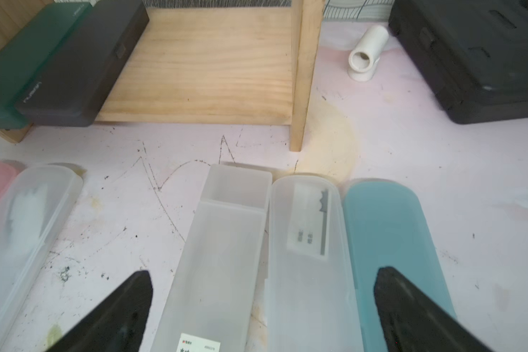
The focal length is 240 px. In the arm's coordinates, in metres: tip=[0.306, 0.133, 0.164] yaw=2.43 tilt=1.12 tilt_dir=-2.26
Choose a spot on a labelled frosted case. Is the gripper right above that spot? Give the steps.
Labelled frosted case: pixel (312, 317)
Going straight down, the gripper lands at: (268, 314)
Error right in the image ~ 0.036 m
Error up in the image ~ -0.002 m
Image right, in the arm's axes = (cos(yaw), sin(yaw)) = (cos(2.43), sin(2.43)) = (-0.757, 0.653)
Image up, in the arm's axes = (-sin(yaw), cos(yaw)) = (-0.653, -0.757)
Move = error right * image right + error up * image up = 0.036 * (-0.757, 0.653) + (-0.002) * (-0.653, -0.757) = (-0.026, 0.025) m
Goal = tip + move = (0.306, 0.133) + (-0.026, 0.025) = (0.280, 0.158) m
Length of the move = sqrt((-0.026)**2 + 0.025**2) = 0.036 m
Lined up (within 0.02 m)? 0.036 >= 0.02, so no
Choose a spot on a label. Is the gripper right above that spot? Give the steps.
Label: pixel (196, 350)
Going straight down, the gripper lands at: (268, 314)
Error right in the image ~ -0.055 m
Error up in the image ~ -0.022 m
Image right, in the arm's axes = (cos(yaw), sin(yaw)) = (cos(2.43), sin(2.43)) = (-0.757, 0.653)
Image up, in the arm's axes = (-sin(yaw), cos(yaw)) = (-0.653, -0.757)
Move = error right * image right + error up * image up = -0.055 * (-0.757, 0.653) + (-0.022) * (-0.653, -0.757) = (0.056, -0.019) m
Goal = tip + move = (0.306, 0.133) + (0.056, -0.019) = (0.362, 0.114) m
Length of the move = sqrt(0.056**2 + (-0.019)**2) = 0.059 m
Lined up (within 0.02 m)? 0.059 >= 0.02, so no
